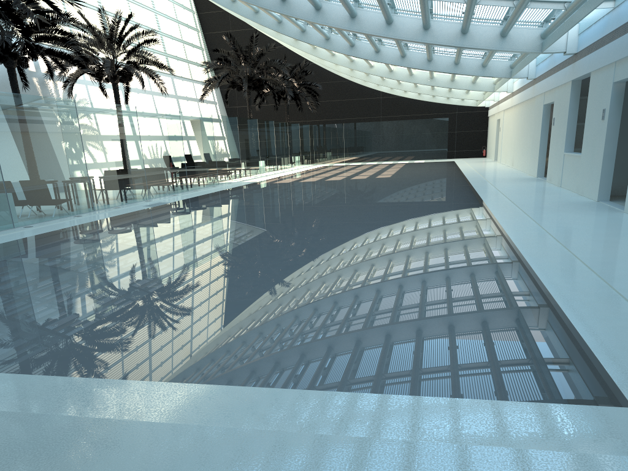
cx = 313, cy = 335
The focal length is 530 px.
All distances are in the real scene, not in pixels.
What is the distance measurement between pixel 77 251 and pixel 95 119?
7019 millimetres

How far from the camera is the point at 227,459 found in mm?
2524

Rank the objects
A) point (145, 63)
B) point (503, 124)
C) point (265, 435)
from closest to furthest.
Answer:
point (265, 435) → point (145, 63) → point (503, 124)

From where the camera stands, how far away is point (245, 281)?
6.06 meters

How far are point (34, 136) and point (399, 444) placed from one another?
479 inches

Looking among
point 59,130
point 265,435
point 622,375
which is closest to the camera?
point 265,435

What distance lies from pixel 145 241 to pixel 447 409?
7310 mm

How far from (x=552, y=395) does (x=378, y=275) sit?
10.6 ft

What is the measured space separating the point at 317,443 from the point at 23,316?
3.82 m

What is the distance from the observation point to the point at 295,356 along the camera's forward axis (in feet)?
12.6

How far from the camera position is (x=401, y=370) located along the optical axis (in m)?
3.52

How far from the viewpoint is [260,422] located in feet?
9.48

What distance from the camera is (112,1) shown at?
27.4 metres

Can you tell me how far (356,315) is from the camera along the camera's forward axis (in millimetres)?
4681

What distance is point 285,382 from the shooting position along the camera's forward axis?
3.42 meters

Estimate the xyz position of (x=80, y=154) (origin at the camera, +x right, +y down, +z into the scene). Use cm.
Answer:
(-575, -445, 1317)

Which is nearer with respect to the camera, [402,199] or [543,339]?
[543,339]

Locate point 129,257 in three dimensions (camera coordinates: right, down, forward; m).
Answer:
(-2.68, -1.13, 7.76)

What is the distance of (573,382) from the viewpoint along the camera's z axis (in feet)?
10.6

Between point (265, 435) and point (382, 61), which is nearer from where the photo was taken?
point (265, 435)

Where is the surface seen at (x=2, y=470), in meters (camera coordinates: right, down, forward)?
(-1.47, 0.64, 2.52)

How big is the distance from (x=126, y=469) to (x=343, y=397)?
128 cm
